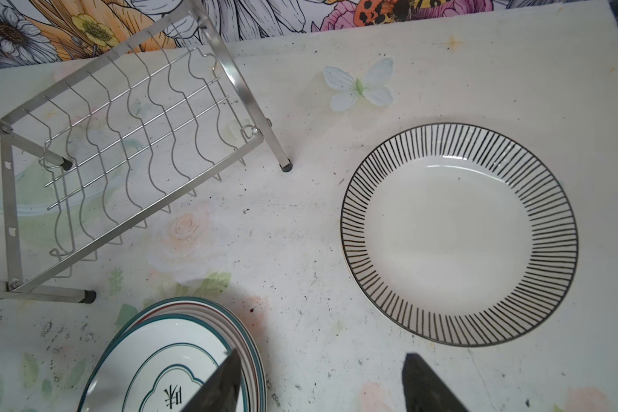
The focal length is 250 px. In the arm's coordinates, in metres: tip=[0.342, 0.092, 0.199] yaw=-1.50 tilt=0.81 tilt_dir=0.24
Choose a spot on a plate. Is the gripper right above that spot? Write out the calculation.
Plate: pixel (461, 228)
Going straight down, the gripper lands at: (350, 335)
Offset right in the image ≈ 0.121 m
Offset up in the image ≈ 0.097 m
Image right, in the arm's axes = (cos(yaw), sin(yaw)) = (cos(-1.50), sin(-1.50)) = (0.071, -0.997)
Image up, in the arm's axes = (-sin(yaw), cos(yaw)) = (0.997, 0.071)
Move = offset right × image right + offset up × image up = 0.121 × (0.071, -0.997) + 0.097 × (0.997, 0.071) = (0.105, -0.114) m
Target = tip + move = (0.342, 0.092) + (0.105, -0.114) = (0.447, -0.022) m
Length of the move = √(0.105² + (-0.114)²) = 0.155 m
Lined up (within 0.02 m)? 0.155 ≥ 0.02, so no
